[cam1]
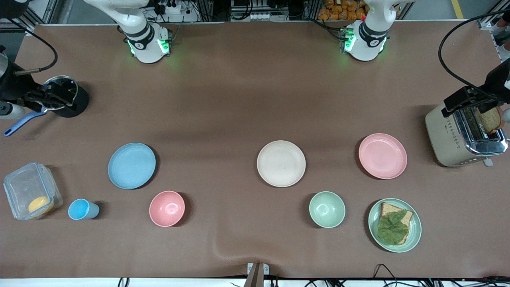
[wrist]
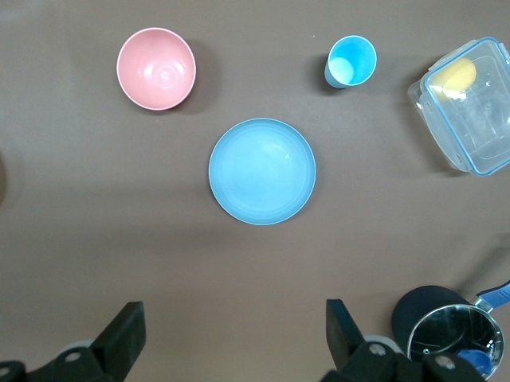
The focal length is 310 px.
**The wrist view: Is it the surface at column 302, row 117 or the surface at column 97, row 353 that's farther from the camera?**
the surface at column 302, row 117

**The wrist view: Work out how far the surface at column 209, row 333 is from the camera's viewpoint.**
25.5 in

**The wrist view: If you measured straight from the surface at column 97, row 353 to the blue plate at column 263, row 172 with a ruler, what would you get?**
19.6 in

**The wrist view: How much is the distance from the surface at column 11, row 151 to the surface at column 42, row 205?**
4.7 in

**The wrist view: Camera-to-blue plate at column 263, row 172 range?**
23.4 in

